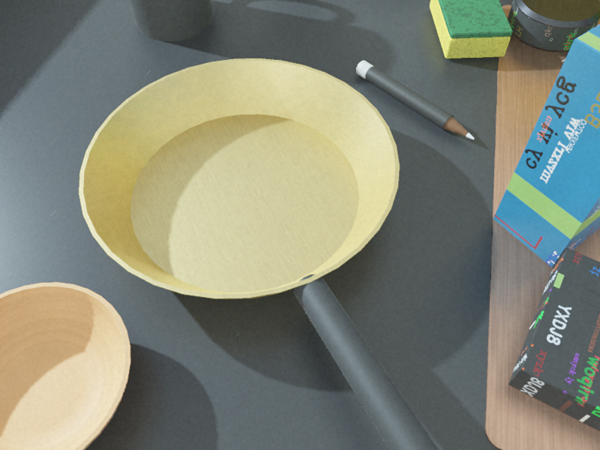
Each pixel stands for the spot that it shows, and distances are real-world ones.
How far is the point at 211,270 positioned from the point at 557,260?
0.831 ft

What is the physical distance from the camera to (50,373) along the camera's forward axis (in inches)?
14.41

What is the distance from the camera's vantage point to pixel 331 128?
486mm

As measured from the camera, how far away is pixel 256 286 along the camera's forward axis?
1.321 ft

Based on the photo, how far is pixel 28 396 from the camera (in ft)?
1.172

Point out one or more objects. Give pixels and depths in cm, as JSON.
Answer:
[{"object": "pan", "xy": [253, 199], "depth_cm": 45.0}]

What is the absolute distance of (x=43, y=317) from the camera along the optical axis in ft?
1.244

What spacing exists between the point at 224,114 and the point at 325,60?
127 mm

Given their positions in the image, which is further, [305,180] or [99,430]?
[305,180]

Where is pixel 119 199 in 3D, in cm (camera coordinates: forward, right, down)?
(43.9, -14.3, -2.0)

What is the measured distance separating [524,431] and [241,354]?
186mm

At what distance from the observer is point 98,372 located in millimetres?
365

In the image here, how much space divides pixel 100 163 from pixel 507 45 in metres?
0.397

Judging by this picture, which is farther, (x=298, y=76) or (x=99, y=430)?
(x=298, y=76)

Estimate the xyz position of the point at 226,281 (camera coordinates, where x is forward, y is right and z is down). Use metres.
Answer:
(0.406, -0.054, 0.041)

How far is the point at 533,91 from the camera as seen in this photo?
0.526 metres

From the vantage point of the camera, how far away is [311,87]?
48.6 centimetres

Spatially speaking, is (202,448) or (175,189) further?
(175,189)
